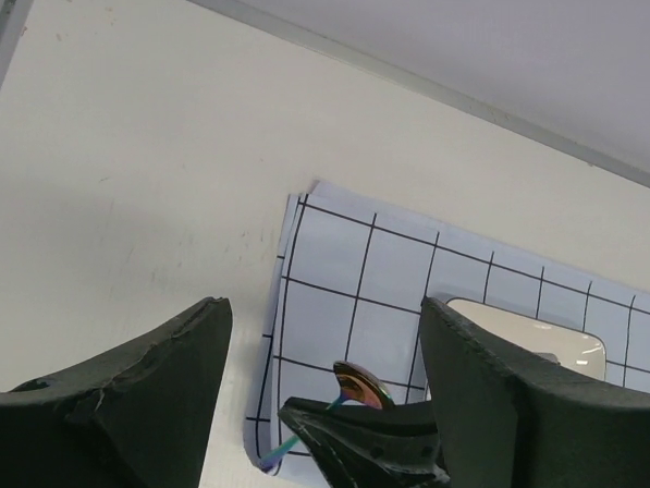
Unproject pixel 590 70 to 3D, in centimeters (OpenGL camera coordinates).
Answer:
(29.1, 19.0, -46.9)

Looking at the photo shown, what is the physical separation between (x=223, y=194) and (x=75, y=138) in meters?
0.145

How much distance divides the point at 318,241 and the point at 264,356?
13.3 centimetres

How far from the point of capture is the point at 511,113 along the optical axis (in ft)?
1.881

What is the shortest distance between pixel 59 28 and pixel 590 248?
68.4 centimetres

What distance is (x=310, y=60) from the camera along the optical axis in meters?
0.490

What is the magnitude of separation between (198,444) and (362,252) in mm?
375

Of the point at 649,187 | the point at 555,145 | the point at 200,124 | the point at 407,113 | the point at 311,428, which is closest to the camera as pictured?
the point at 311,428

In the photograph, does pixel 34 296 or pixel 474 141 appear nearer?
pixel 34 296

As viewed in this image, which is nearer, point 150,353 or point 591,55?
point 150,353

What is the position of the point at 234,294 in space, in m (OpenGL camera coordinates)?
(-0.091, -0.051, -0.429)

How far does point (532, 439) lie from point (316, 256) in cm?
39.6

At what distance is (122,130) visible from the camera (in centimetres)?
41.5

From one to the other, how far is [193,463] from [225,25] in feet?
1.528

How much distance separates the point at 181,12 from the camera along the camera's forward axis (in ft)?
1.475

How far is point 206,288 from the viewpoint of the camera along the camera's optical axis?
0.421 m

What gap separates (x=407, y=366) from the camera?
47.8cm

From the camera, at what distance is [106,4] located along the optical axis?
0.426 meters

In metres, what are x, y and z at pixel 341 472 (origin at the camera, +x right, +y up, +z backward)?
(0.010, -0.146, -0.269)

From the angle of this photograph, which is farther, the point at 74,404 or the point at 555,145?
the point at 555,145

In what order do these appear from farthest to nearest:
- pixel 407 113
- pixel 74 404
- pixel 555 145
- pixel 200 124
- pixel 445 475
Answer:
pixel 555 145 → pixel 407 113 → pixel 200 124 → pixel 445 475 → pixel 74 404

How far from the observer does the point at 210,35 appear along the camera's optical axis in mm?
456

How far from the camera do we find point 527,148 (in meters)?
0.576
